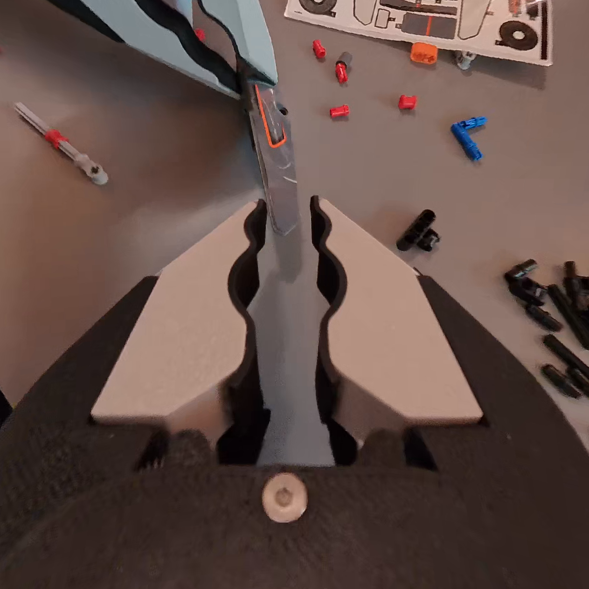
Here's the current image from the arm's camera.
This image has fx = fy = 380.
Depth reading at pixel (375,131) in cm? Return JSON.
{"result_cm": 19.6}
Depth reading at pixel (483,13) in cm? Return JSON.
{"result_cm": 21.1}
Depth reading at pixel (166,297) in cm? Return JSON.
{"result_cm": 8.7}
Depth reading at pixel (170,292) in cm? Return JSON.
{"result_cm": 8.9}
